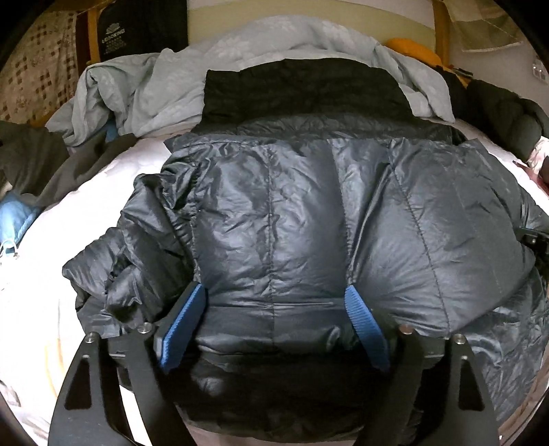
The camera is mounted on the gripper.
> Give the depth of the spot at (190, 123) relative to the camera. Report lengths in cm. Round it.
Its depth is about 41 centimeters.
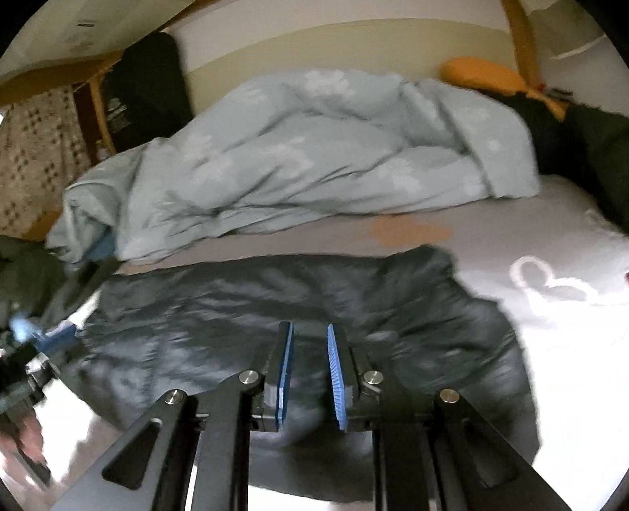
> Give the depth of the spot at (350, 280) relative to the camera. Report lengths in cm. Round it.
Its depth is about 21 centimeters.
